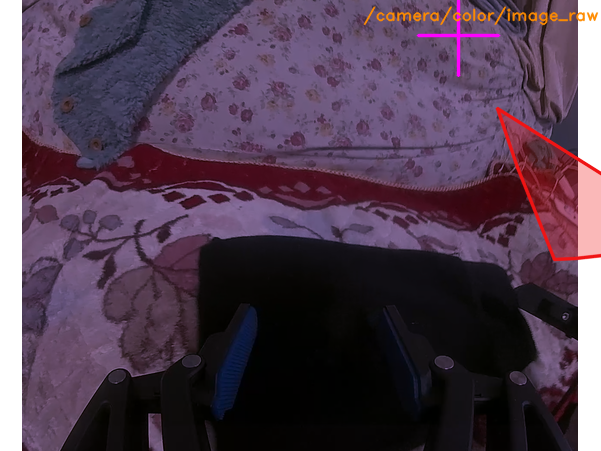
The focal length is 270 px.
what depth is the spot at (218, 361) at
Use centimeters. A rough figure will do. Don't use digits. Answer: Eight centimetres
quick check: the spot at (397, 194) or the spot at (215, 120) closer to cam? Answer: The spot at (215, 120)
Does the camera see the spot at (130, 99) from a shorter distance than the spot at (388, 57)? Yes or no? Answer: Yes
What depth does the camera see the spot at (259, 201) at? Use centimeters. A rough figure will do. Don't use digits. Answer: Thirty-two centimetres
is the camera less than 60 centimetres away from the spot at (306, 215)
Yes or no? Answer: Yes
